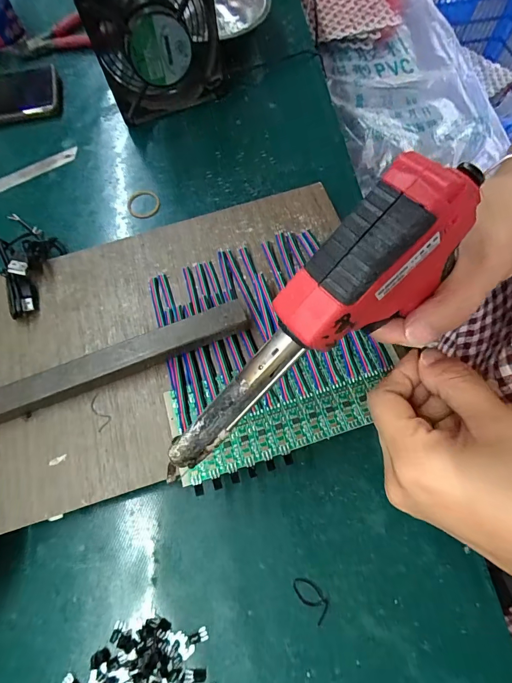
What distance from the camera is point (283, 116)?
0.408m

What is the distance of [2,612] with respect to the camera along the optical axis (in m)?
0.244

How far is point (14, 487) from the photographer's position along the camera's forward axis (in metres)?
0.241

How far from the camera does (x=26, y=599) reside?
0.807ft

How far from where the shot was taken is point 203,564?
0.805ft

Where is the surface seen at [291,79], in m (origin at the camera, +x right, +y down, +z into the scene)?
(0.042, -0.308, 0.430)

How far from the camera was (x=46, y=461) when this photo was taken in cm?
24.7

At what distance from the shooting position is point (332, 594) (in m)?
0.235

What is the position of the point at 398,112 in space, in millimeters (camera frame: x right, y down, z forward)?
(323, -517, 826)

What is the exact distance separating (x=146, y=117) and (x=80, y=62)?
13.6cm

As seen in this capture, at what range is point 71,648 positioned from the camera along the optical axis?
234 mm

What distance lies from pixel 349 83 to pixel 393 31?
0.235 metres

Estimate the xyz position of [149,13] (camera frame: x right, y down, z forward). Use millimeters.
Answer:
(-96, -294, 327)

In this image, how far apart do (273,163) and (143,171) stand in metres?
0.135

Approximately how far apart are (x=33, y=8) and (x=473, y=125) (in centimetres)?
83.9

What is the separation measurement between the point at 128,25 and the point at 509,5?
1.530 metres

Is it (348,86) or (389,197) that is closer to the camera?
(389,197)

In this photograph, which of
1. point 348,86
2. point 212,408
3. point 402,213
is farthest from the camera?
point 348,86

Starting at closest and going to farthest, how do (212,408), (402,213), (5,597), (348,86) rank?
1. (402,213)
2. (212,408)
3. (5,597)
4. (348,86)

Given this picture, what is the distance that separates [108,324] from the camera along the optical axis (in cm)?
28.3

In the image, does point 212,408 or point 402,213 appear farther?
point 212,408

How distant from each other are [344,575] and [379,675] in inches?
2.10

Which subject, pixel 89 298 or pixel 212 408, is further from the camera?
pixel 89 298
